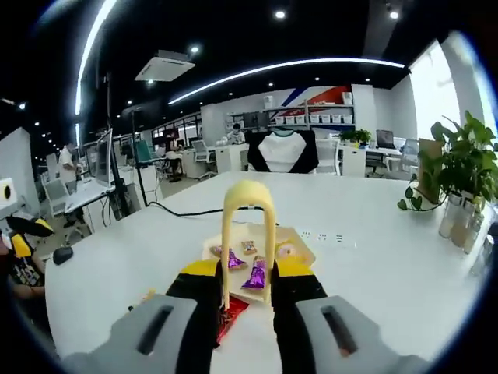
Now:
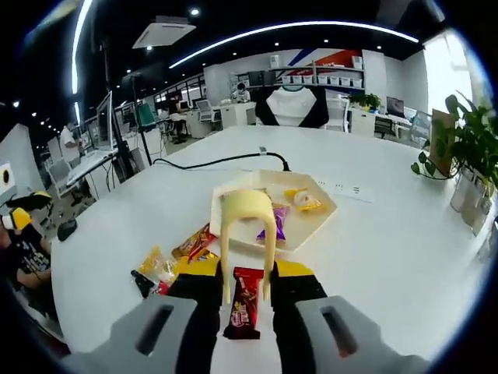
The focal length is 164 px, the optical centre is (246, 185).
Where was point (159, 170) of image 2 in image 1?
[154, 213]
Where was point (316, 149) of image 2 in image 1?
[304, 197]
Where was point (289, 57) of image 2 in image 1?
[282, 97]
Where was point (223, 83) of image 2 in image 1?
[219, 123]
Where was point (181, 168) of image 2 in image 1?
[175, 215]
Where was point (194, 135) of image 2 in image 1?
[189, 175]
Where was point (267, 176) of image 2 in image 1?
[254, 229]
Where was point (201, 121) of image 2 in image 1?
[196, 161]
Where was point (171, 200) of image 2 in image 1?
[165, 246]
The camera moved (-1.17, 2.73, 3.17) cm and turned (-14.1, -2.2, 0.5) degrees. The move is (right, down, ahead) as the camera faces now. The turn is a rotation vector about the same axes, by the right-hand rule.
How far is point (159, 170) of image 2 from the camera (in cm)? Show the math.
In image 1: (154, 213)
Lens distortion: too large to triangulate
Depth by eye ≈ 53.4 cm
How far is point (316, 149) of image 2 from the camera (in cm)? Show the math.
In image 1: (304, 197)
Lens distortion: too large to triangulate
Depth by eye ≈ 52.5 cm
